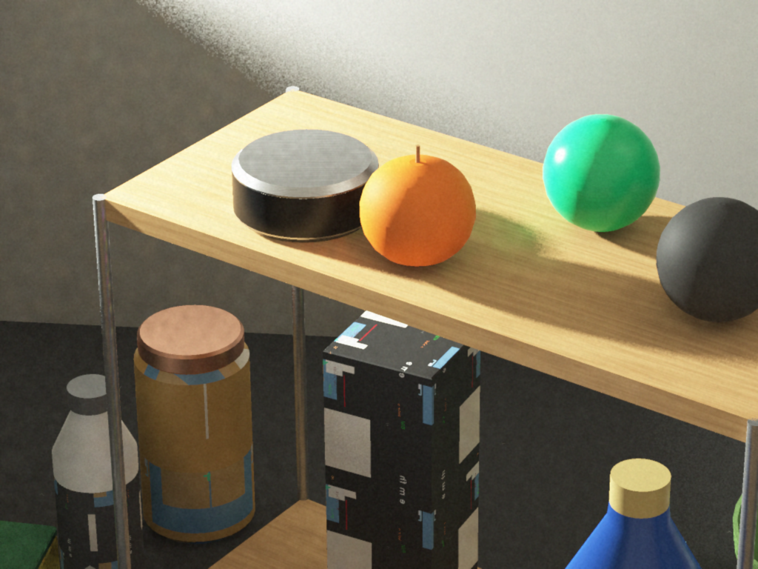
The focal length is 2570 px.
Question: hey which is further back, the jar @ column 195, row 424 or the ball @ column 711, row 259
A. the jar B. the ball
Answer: A

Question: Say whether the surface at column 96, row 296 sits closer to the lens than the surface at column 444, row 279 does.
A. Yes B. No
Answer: B

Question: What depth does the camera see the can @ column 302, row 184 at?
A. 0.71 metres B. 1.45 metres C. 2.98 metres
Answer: B

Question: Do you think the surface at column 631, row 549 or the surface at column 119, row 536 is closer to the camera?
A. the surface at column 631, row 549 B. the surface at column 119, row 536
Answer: A

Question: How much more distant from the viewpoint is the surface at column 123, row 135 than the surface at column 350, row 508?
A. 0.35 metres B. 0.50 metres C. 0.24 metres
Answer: A

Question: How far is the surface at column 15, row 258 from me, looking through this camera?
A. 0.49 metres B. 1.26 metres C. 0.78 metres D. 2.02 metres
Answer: D

